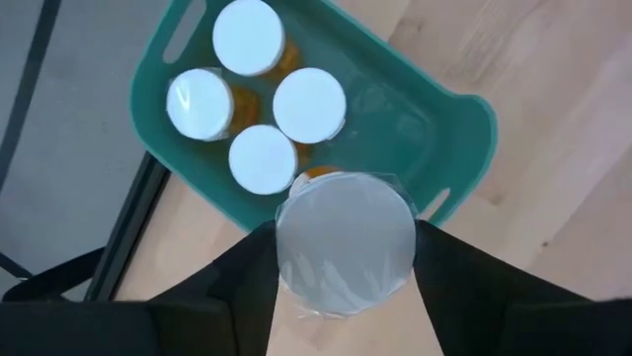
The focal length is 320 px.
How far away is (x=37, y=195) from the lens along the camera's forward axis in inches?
43.80

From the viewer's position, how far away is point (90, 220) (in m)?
1.083

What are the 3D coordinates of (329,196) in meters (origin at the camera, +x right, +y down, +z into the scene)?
(0.003, 0.005, 0.096)

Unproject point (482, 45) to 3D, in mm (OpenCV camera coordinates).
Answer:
(119, -98, 231)

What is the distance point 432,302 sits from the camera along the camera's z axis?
9.0 cm

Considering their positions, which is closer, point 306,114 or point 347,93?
point 306,114

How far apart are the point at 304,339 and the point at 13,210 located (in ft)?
4.512

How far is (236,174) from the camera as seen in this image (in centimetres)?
20.6

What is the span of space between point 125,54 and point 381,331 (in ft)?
3.551

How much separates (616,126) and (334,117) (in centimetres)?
20.4

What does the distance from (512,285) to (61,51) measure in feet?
4.410

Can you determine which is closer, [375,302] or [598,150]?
[375,302]

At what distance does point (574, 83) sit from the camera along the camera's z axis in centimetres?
22.4

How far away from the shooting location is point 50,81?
102.6cm

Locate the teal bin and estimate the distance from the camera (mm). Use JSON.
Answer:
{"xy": [449, 130], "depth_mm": 226}

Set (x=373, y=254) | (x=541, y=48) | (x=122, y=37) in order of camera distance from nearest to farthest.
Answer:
1. (x=373, y=254)
2. (x=541, y=48)
3. (x=122, y=37)

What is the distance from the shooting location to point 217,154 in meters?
0.237

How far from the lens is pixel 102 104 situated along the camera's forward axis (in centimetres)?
101.1

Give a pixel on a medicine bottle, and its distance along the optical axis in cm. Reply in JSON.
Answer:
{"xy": [345, 243], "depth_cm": 9.6}
